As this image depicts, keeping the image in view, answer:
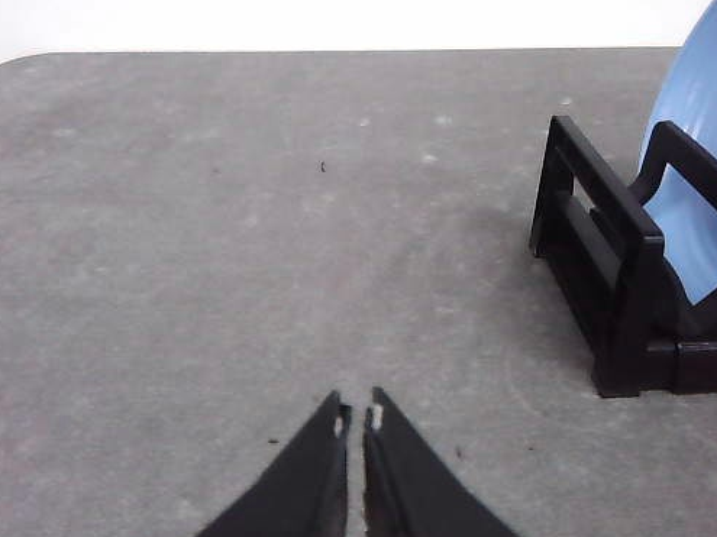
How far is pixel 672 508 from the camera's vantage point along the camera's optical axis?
0.781 ft

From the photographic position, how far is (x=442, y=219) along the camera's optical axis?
0.407 metres

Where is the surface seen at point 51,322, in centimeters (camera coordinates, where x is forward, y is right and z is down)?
(32.9, -15.3, 2.7)

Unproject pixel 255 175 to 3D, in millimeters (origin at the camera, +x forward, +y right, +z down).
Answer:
(458, -72, -65)

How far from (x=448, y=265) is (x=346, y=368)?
98 millimetres

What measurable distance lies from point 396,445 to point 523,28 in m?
0.667

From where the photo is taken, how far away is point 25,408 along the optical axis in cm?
28.1

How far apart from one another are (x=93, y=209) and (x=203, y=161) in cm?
9.0

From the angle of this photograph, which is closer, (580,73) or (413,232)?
(413,232)

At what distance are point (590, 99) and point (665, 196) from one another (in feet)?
0.813

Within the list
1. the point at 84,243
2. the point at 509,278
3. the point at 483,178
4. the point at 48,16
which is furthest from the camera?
the point at 48,16

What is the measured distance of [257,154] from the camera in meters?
0.488

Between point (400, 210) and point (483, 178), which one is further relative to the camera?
point (483, 178)

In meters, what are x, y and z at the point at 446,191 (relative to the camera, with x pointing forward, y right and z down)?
(0.436, 0.059, -0.051)

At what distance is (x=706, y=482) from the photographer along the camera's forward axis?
0.247 meters

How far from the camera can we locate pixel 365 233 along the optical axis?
393 millimetres

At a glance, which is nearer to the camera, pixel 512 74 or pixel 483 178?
pixel 483 178

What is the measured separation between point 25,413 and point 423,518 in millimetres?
248

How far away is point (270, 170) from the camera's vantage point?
467mm

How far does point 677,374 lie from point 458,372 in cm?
9.0

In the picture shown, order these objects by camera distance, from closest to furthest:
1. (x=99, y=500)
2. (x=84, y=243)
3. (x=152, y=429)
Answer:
(x=99, y=500), (x=152, y=429), (x=84, y=243)

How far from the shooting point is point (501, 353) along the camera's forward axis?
0.306 m

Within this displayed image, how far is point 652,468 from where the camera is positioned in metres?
0.253
